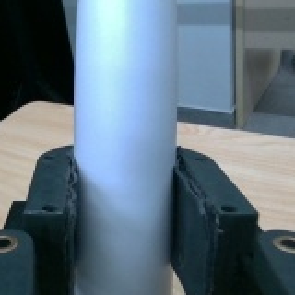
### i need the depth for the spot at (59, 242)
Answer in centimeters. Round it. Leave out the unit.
7

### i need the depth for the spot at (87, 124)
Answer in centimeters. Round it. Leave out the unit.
9

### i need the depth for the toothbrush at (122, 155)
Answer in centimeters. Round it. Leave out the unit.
9

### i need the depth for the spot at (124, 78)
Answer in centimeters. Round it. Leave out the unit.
9

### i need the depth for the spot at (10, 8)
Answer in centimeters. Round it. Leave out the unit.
134

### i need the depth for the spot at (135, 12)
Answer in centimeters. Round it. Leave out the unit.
9

